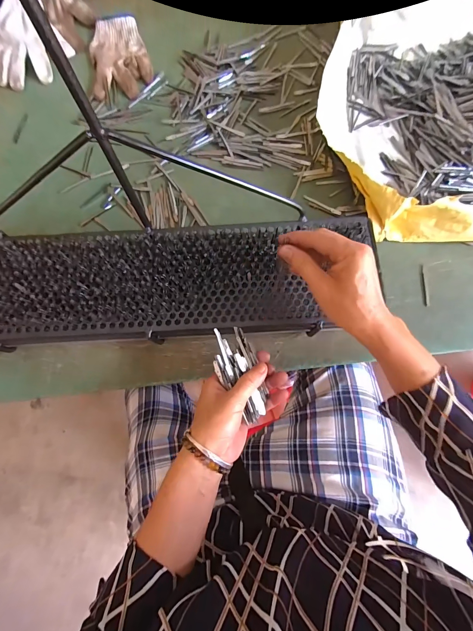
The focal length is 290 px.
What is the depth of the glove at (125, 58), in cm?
55.0
